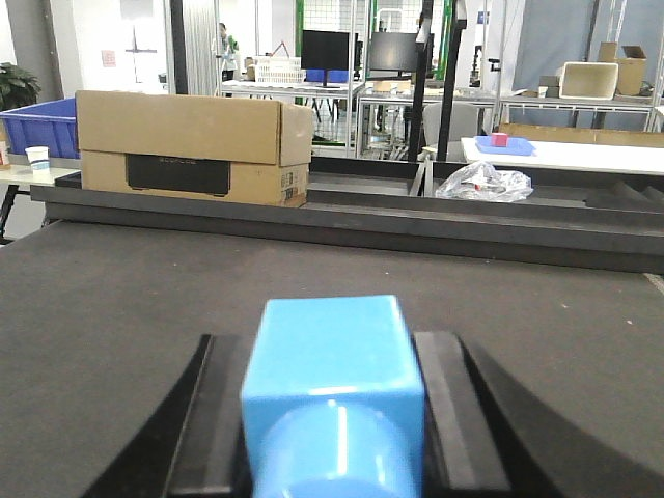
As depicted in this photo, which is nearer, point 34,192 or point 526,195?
point 34,192

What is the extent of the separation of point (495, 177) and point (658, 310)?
858 millimetres

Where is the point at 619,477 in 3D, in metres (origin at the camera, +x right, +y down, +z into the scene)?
(0.038, 0.032, 0.067)

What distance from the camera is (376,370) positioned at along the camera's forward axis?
9.0 cm

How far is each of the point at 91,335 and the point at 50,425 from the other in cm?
18.3

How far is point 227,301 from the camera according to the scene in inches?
32.33

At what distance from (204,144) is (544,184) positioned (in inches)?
48.35

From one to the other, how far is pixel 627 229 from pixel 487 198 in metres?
0.499

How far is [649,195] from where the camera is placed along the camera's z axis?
5.524 ft

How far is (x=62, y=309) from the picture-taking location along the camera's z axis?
30.98 inches

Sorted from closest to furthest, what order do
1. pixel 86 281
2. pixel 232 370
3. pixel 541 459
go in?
pixel 541 459 < pixel 232 370 < pixel 86 281

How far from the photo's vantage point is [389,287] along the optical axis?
2.885 feet

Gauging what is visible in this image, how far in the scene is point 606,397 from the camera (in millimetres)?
617

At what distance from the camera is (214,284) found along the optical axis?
87.5 centimetres

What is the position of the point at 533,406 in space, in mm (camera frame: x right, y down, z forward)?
(35, 30, 88)

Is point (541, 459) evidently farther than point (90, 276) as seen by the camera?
No

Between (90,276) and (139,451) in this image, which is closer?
(139,451)

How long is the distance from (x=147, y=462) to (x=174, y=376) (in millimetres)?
595

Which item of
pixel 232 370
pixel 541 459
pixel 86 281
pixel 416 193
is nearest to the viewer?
pixel 541 459

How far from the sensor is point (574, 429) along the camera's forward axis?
0.269 feet

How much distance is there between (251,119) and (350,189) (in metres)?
0.703

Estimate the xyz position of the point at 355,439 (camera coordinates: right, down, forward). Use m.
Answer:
(0.004, 0.031, 0.078)

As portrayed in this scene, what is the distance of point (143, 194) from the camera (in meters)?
1.092
